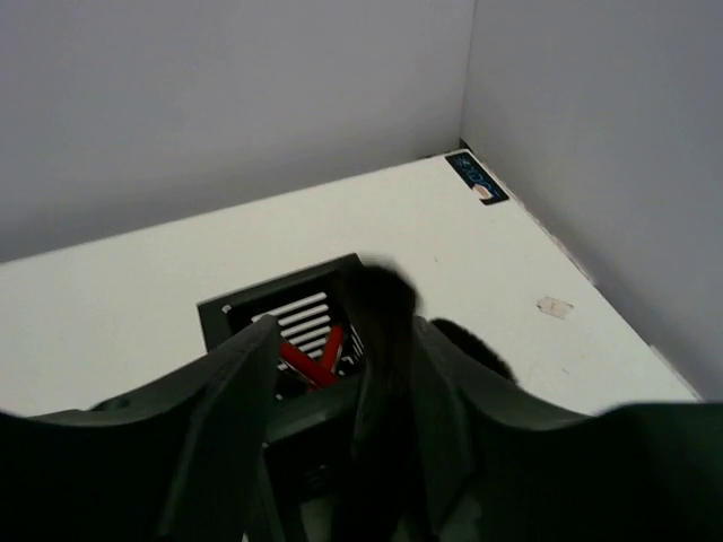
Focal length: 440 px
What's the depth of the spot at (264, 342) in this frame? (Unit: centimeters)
12.3 centimeters

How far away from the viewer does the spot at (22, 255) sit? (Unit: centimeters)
53.6 centimeters

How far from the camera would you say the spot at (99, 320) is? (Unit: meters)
0.432 meters

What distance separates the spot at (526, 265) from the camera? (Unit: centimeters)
45.3 centimeters

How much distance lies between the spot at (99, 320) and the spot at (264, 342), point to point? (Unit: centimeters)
38.6 centimeters

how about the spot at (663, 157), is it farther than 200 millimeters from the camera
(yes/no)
Yes

